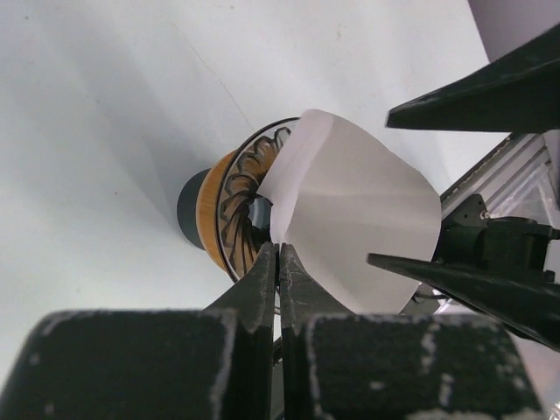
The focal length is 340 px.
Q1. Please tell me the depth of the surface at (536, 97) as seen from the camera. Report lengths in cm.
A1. 13.4

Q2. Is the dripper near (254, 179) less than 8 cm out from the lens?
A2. No.

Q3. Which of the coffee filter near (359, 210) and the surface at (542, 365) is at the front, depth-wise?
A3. coffee filter near (359, 210)

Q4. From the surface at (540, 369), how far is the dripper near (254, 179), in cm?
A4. 75.2

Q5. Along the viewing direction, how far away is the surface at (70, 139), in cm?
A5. 31.0

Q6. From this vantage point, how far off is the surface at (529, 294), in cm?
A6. 11.0

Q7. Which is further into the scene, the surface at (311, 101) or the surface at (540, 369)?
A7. surface at (540, 369)

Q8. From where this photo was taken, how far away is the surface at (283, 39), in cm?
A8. 40.0

